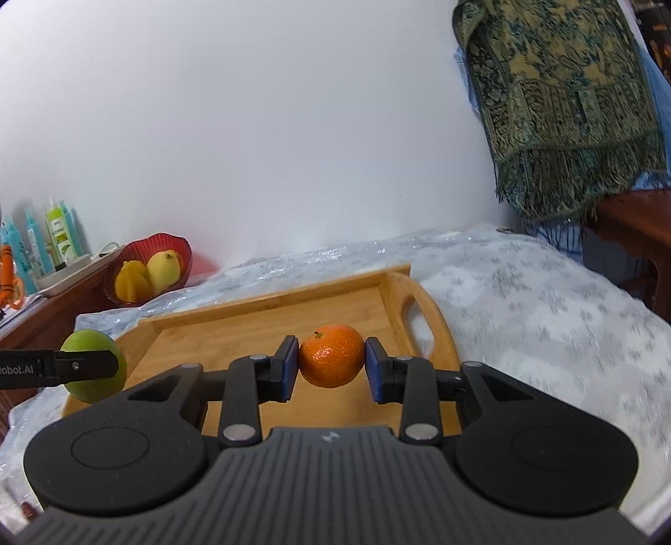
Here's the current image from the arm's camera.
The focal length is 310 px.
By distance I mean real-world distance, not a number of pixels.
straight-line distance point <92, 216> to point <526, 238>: 41.8 inches
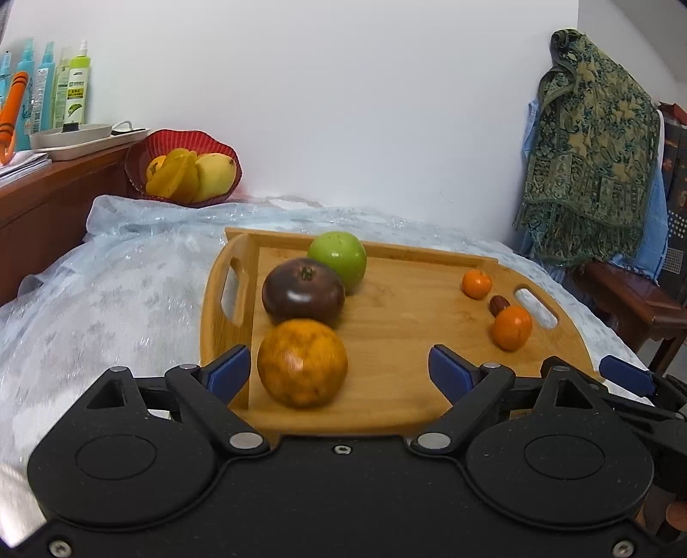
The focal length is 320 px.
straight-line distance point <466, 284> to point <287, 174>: 18.8 inches
